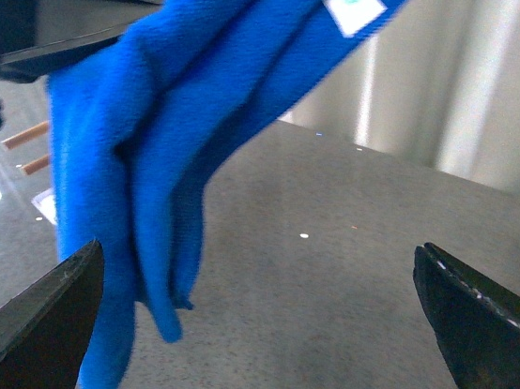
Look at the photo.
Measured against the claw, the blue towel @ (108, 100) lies left.
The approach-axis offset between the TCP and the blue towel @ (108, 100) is 1.7 inches.
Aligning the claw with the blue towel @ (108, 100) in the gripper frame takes 1.8 inches to the left and 1.1 inches up.
